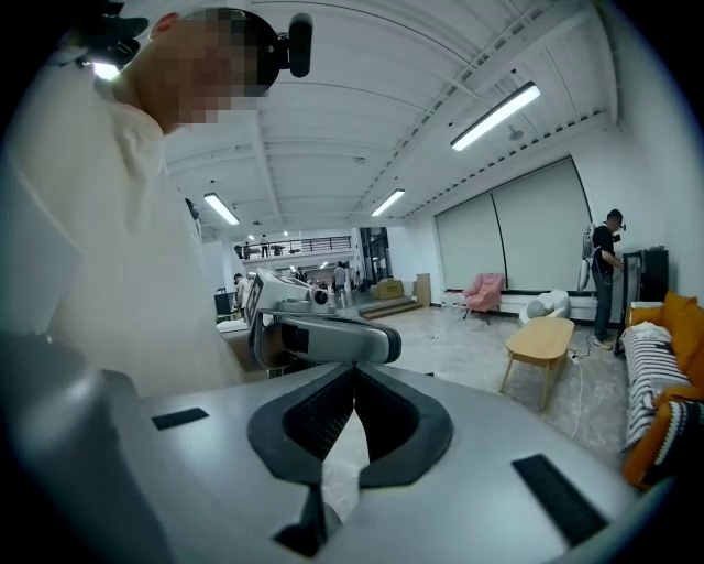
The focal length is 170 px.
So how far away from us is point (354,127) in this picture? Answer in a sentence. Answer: It's roughly 1.56 m from the lens.
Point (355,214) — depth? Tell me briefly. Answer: 4.39 m or so.
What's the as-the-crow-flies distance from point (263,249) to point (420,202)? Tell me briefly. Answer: roughly 4.53 m
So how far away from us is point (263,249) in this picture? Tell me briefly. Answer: 4.34 m.
